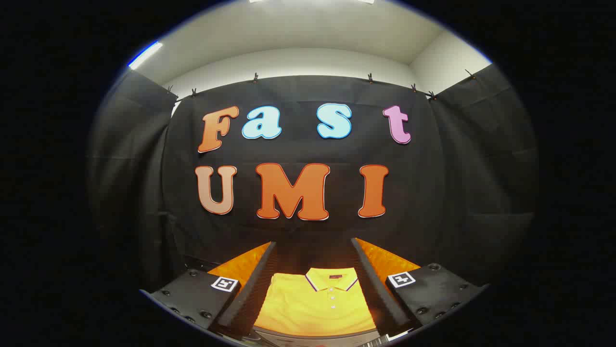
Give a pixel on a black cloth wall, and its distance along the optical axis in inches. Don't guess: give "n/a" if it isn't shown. (308, 193), 31.1 inches
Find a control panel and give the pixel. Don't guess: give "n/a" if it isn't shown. n/a
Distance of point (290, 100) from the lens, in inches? 34.0 inches
